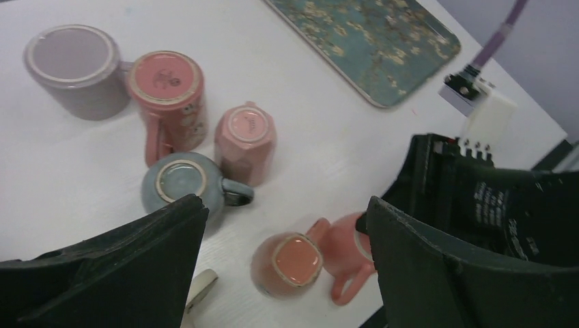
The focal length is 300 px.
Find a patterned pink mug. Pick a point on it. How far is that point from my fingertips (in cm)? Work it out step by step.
Where the fingertips would meet: pixel (284, 200), depth ≈ 14.9 cm
Patterned pink mug: pixel (344, 244), depth ≈ 33.1 cm
Ahead = object depth - fingertip depth = 33.1 - 14.9 = 18.2 cm
Right of the fingertips ≈ 6.2 cm
Down from the fingertips ≈ 7.0 cm
Total distance = sqrt(ahead^2 + right^2 + down^2) = sqrt(18.2^2 + 6.2^2 + 7.0^2) = 20.5 cm
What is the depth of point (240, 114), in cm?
35.0
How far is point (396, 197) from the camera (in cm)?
26.5
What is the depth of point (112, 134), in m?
0.419
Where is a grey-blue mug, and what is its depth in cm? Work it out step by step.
Position in the image: (184, 174)
Edges: (143, 180), (253, 190)
Size in the image = sqrt((253 - 143)^2 + (190 - 180)^2) = 110 px
Physical size ≈ 12.6 cm
Distance from the camera = focal length * physical size / size in the image = 300 * 12.6 / 110 = 34.4 cm
